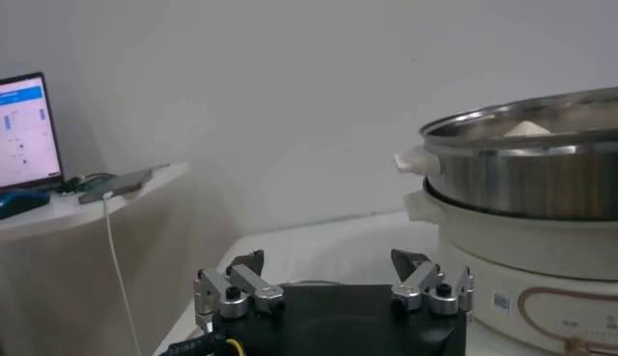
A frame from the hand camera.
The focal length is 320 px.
Query: Based on this photo, what's the distance between pixel x=417, y=63 and pixel x=283, y=23?
[1] 0.296 meters
[2] 0.177 meters
Result: 1
Query: Not the pixel distance, the real one: how far is pixel x=252, y=225 from pixel x=129, y=97?
[1] 0.169 meters
[2] 0.420 meters
[3] 0.663 meters
[4] 0.267 meters
Result: 2
Query: Is it more than 0.4 meters from the camera to pixel x=10, y=265?
[1] Yes
[2] No
Result: 1
Query: How far apart, point to point, are pixel x=109, y=26 and pixel x=202, y=87?
[1] 1.017 meters
[2] 0.246 meters
[3] 0.500 meters
[4] 0.121 meters
Result: 2
Query: Say the depth of pixel x=109, y=26.
[1] 0.379 meters
[2] 0.706 meters
Result: 2
Query: Is distance camera to pixel x=202, y=87 smaller than 1.4 meters?
[1] No
[2] Yes
Result: 2
